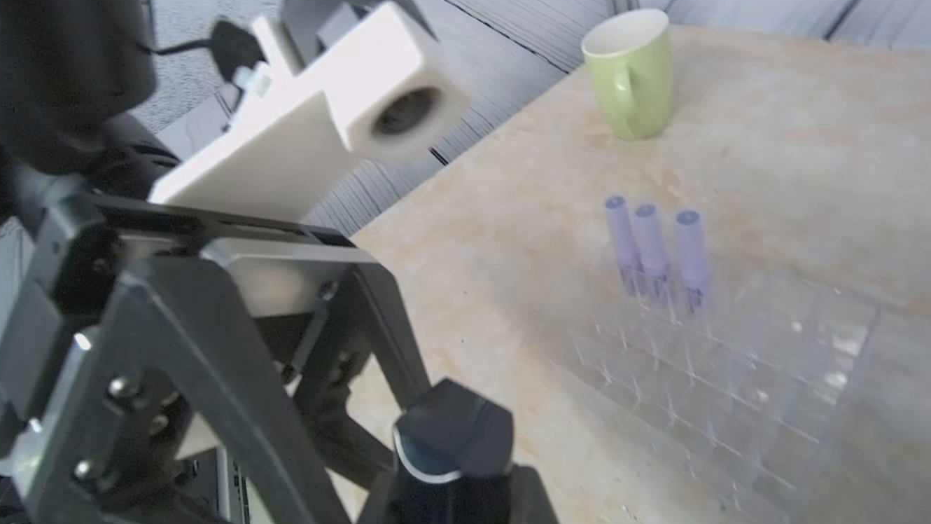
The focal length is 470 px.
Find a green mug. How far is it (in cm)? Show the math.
Pixel: (638, 111)
Edge pixels: (590, 78), (671, 71)
Size in pixels = sqrt((671 - 590)^2 + (78 - 71)^2) = 81 px
Actual size: about 7.4 cm
Depth = focal length * actual size / size in pixels = 470 * 7.4 / 81 = 42.9 cm
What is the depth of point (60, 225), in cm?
10.5
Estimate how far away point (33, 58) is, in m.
0.129
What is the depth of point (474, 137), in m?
0.699
